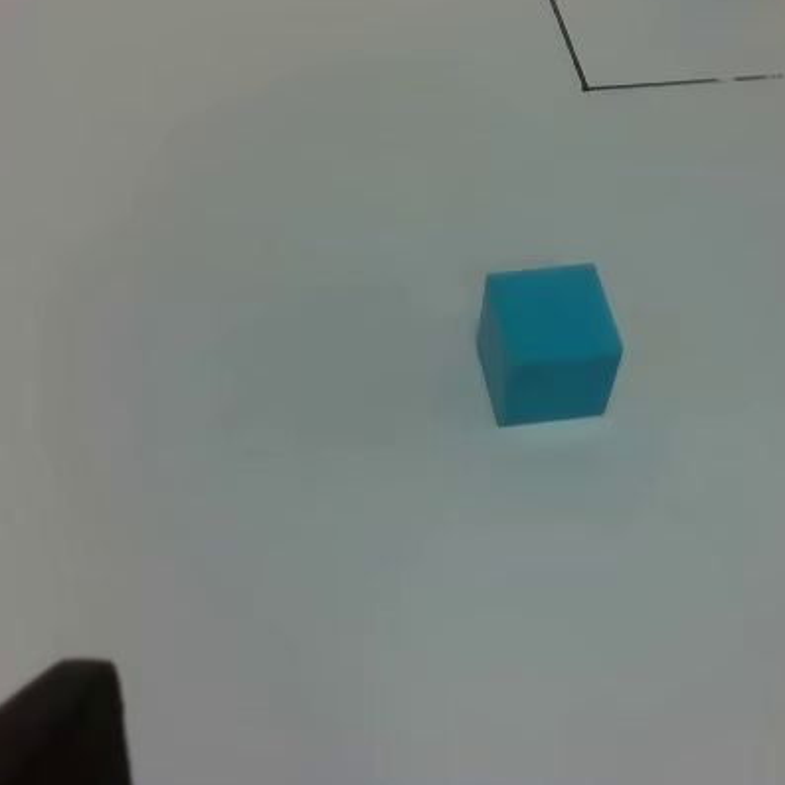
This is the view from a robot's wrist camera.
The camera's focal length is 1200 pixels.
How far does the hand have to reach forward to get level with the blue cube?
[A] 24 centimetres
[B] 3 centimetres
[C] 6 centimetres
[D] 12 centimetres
A
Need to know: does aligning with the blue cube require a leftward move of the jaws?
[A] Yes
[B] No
B
